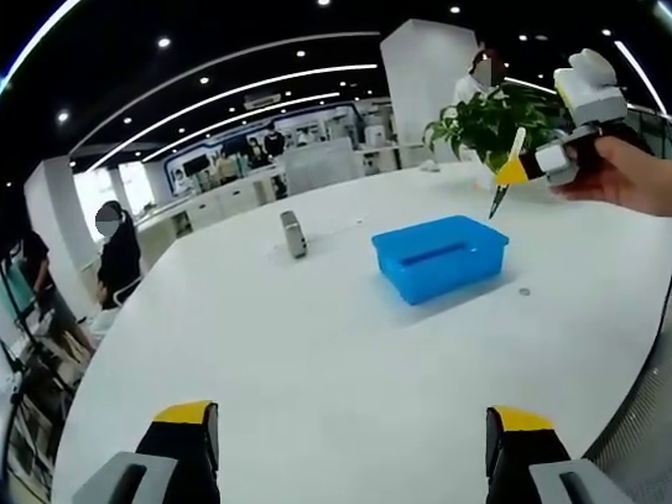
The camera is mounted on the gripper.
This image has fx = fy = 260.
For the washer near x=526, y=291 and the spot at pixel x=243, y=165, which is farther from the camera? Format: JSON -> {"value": "spot at pixel x=243, y=165"}
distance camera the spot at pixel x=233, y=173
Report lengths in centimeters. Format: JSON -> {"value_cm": 486.2}
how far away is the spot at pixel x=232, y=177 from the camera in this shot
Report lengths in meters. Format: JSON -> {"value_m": 4.873}
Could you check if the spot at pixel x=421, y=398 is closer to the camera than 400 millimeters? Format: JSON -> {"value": true}
